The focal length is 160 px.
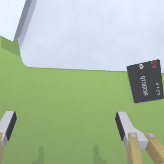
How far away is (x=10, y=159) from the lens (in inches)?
19.89

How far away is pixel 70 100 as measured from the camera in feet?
1.137

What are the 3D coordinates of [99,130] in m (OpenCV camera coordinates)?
(0.040, 0.112, 0.388)

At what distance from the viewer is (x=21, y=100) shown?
361mm

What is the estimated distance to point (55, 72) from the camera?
1.016 feet

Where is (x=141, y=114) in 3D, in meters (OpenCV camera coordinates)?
(0.123, 0.065, 0.347)

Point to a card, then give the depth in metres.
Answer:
(146, 81), 0.298 metres

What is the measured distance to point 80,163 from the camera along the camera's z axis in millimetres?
473

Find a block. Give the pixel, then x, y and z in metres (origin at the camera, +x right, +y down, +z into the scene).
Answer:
(14, 3), at (-0.097, -0.112, 0.217)

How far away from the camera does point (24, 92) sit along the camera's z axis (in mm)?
347

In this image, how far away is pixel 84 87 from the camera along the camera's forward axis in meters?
0.323

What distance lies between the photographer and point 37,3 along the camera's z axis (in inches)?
9.37
